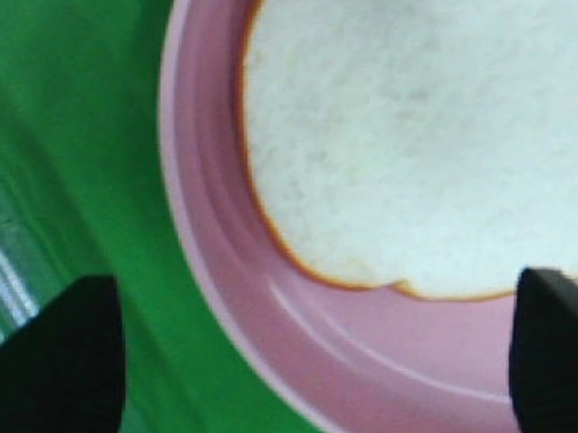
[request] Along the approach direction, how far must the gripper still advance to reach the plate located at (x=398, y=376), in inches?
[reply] 3.3
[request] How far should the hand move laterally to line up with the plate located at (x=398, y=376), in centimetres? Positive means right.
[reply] 2.5
